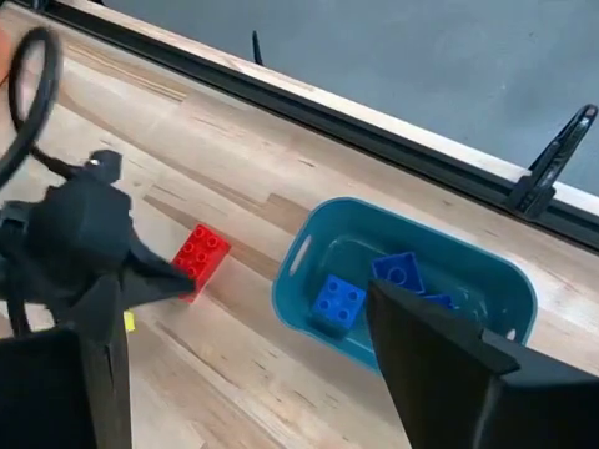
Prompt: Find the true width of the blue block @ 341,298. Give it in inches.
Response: 1.2 inches

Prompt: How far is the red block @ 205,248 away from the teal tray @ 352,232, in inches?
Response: 5.0 inches

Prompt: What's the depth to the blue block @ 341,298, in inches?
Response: 12.2 inches

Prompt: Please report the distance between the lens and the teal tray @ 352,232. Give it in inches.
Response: 13.2 inches

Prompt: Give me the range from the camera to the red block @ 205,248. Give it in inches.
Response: 14.1 inches

